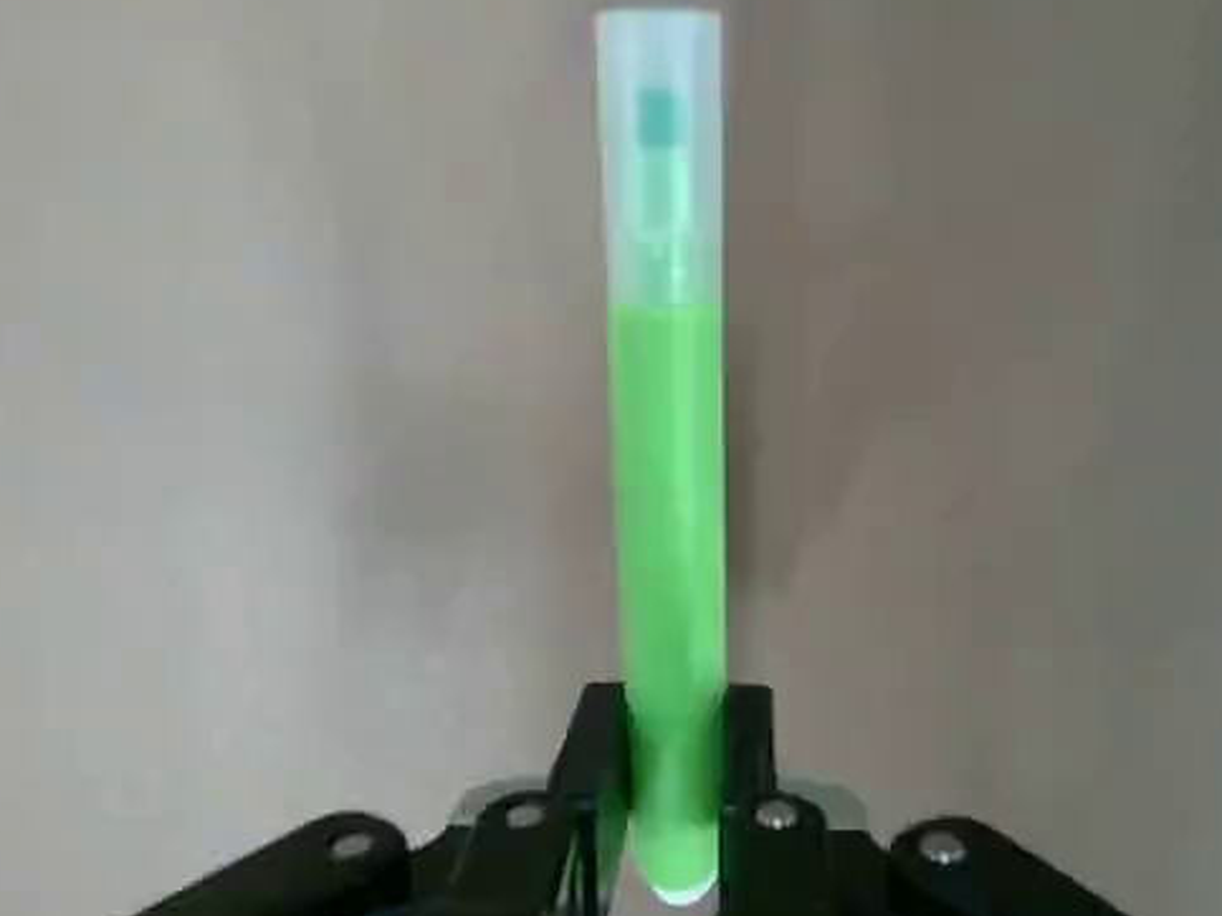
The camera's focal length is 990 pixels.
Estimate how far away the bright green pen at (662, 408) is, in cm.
13.7
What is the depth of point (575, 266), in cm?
19.4
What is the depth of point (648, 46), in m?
0.114
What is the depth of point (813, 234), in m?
0.195
